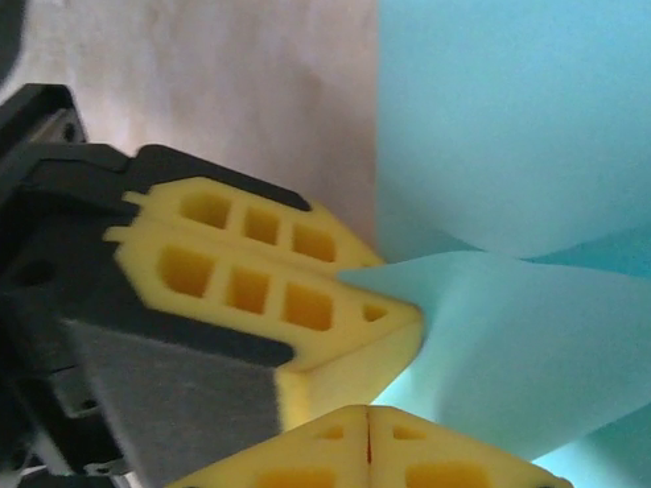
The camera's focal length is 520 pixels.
The depth of point x=284, y=141 is 6.0 inches.
Looking through the camera, the sheet at pixel x=576, y=336 is about 3.5 inches away.
The distance between the lens and point x=528, y=284 is 3.8 inches.
distance from the sheet at pixel x=576, y=336 to point x=259, y=32 is roughly 4.8 inches
The scene depth at point x=259, y=32 is 6.1 inches.
Measured point to point, point x=284, y=141 and point x=460, y=119 are 2.5 inches apart.
Between point x=252, y=486 and point x=423, y=228, the distance is 2.6 inches.
